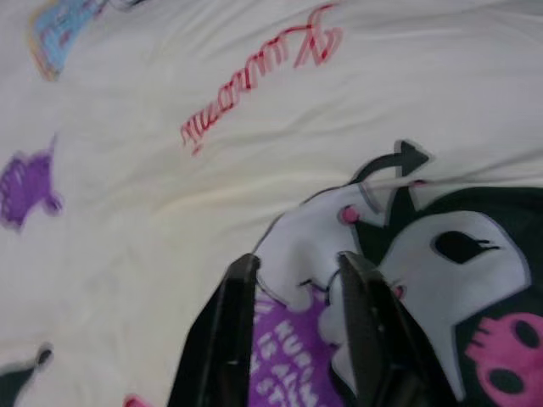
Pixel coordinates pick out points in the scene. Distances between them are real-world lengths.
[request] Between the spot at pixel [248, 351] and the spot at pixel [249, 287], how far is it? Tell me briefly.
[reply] I get 1.6 cm.
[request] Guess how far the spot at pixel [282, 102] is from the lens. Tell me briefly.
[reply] The camera is 21.9 cm from the spot at pixel [282, 102].
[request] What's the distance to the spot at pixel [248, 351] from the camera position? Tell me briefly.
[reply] Somewhere near 7.8 cm.
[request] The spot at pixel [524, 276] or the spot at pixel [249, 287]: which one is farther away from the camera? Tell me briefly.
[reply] The spot at pixel [524, 276] is farther.
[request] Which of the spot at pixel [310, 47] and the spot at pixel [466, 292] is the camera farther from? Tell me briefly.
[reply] The spot at pixel [310, 47] lies farther out.
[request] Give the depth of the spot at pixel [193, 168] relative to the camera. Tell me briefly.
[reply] Roughly 26.9 cm from the viewpoint.
